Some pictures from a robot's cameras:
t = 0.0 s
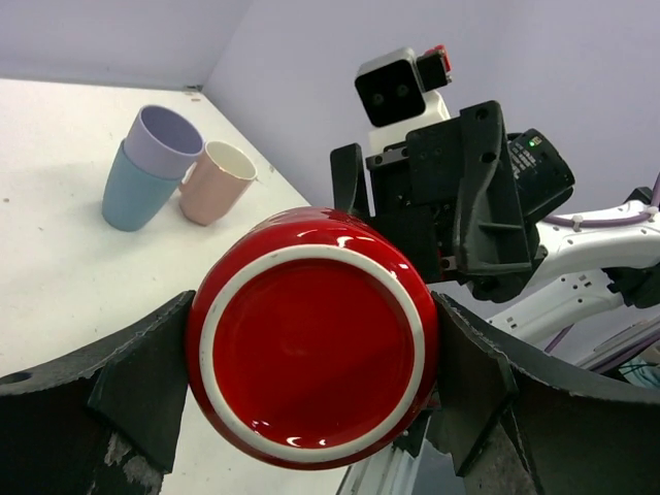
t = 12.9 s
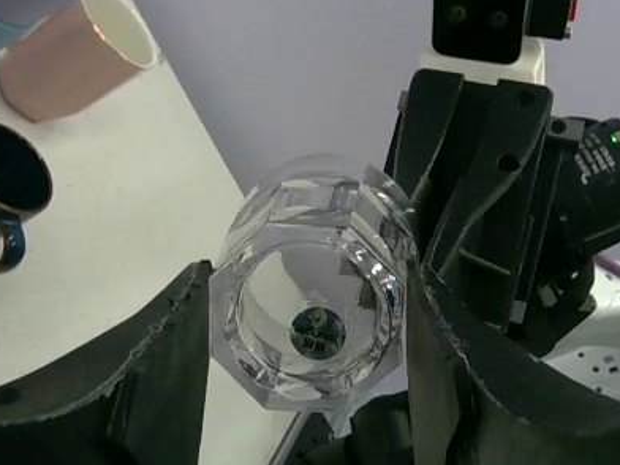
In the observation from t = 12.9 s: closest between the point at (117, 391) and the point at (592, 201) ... the point at (117, 391)
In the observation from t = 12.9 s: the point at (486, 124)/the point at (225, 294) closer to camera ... the point at (225, 294)
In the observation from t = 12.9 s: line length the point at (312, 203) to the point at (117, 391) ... 8.0 centimeters
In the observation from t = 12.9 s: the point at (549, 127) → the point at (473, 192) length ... 6.8 centimeters
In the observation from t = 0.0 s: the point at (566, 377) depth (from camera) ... 7.0 centimeters
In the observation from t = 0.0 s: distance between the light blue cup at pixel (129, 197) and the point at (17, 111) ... 22.3 centimeters
